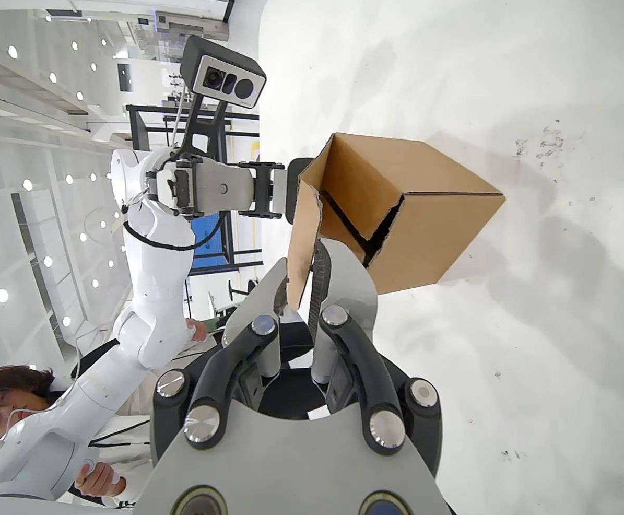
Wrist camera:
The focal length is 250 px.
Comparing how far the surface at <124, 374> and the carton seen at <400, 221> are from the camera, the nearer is the carton seen at <400, 221>.
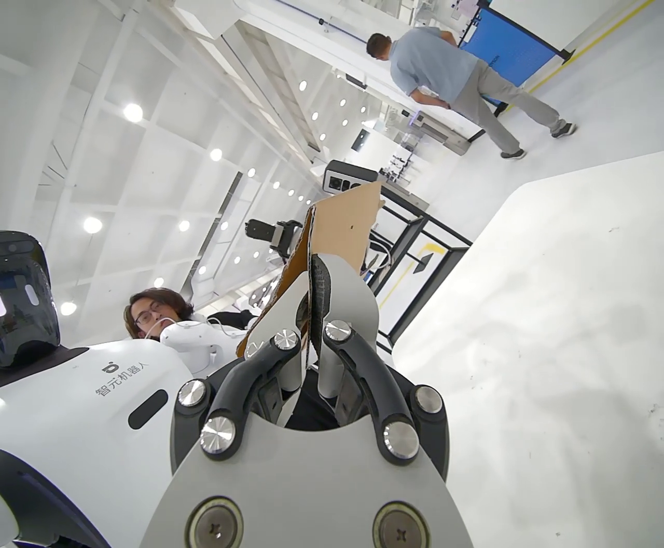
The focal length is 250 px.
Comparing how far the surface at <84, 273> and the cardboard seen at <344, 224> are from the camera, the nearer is the cardboard seen at <344, 224>.
